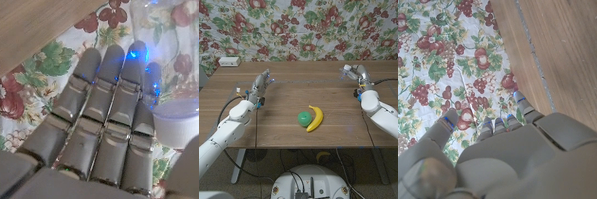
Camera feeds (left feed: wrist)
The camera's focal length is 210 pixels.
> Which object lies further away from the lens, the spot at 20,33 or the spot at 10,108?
The spot at 10,108.
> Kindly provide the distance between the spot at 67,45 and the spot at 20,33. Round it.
About 5 inches.
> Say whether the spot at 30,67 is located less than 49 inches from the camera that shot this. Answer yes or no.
Yes.
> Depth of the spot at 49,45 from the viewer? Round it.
About 20 inches.
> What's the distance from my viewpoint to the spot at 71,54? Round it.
About 20 inches.
